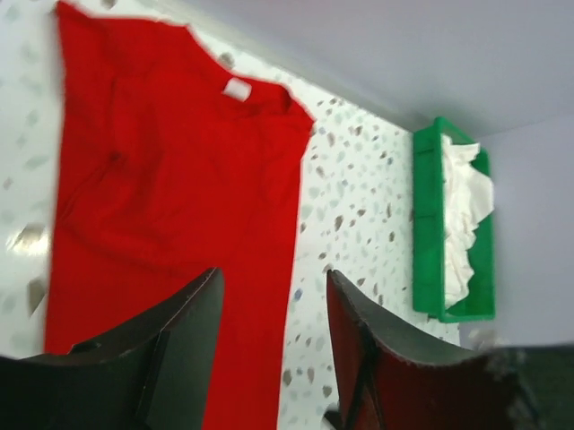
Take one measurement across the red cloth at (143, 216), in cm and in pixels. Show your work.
Physical span ≈ 25.5 cm
Endpoints: (57, 206), (295, 234)
Span in the image = √((295 − 57)² + (234 − 206)²) = 240 px
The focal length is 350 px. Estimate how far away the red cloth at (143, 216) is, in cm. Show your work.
Distance = focal length × physical span ÷ span in the image = 350 × 25.5 ÷ 240 = 37.2 cm
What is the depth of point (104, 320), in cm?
29.1
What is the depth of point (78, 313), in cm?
27.9
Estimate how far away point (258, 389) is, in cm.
38.6
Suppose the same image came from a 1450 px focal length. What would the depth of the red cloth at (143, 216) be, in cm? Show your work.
Distance = focal length × physical span ÷ span in the image = 1450 × 25.5 ÷ 240 = 154.1 cm
